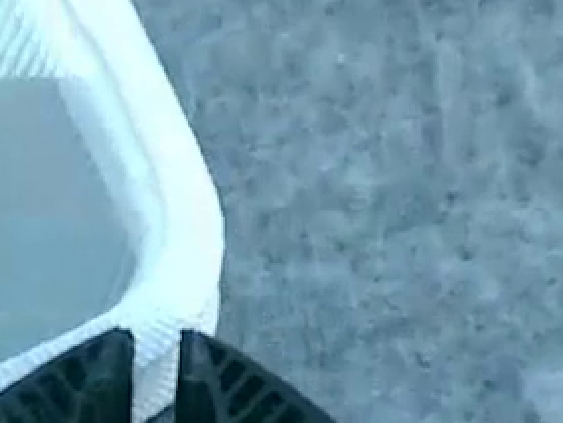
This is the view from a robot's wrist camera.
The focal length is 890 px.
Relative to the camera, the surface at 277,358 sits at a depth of 13.9 cm.
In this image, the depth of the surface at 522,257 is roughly 14.3 cm.
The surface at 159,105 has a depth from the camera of 13.1 cm.
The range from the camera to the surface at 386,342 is 14.0 cm.
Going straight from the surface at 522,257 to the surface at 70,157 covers 7.2 cm.
